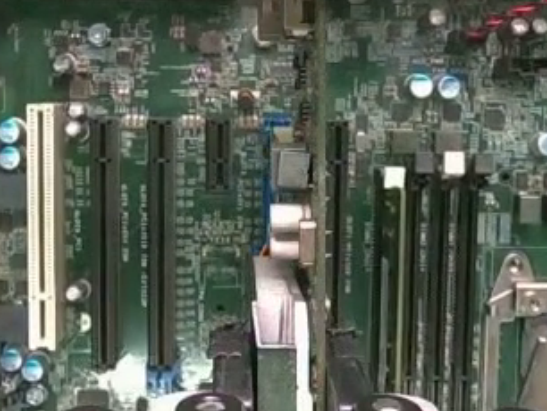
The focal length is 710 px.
The actual distance between point (231,277) and point (84,174) is close to 65 mm.
Measured from the camera, point (258,170) is 252 mm away.
As the crow flies, point (286,381) to point (68,86) is 155 mm.
